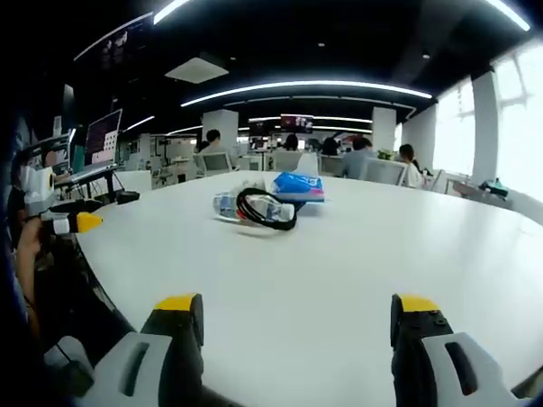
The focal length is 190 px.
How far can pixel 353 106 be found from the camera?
490.8 centimetres

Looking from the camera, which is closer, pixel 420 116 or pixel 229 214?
pixel 229 214

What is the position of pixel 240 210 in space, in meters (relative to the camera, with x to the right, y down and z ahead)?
(-0.057, 0.012, 0.356)

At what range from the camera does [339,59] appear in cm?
274.4

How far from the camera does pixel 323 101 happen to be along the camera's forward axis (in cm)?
506.2

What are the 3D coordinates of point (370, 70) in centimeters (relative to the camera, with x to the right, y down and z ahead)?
(191.9, -278.4, 282.0)

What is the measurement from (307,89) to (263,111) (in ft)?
5.176

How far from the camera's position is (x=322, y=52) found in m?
2.636

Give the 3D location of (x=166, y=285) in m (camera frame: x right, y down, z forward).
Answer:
(-0.133, 0.098, 0.194)

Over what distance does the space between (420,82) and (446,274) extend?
4.643 m

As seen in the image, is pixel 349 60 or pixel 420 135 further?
pixel 420 135

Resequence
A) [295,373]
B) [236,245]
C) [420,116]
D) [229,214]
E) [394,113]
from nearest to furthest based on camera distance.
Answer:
[295,373] → [236,245] → [229,214] → [420,116] → [394,113]

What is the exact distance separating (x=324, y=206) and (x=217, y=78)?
459.0 cm

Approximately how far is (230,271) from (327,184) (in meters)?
0.757

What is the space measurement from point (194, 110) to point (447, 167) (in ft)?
22.137

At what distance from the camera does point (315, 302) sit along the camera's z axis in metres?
0.177

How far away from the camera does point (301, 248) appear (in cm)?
29.4

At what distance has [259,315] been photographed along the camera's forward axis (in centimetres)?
16.1

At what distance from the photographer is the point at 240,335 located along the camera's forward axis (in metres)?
0.137

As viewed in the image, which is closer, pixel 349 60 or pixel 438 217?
pixel 438 217

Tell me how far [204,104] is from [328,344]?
612.5 cm

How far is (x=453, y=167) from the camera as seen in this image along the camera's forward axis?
2293 mm

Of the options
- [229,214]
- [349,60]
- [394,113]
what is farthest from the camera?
[394,113]
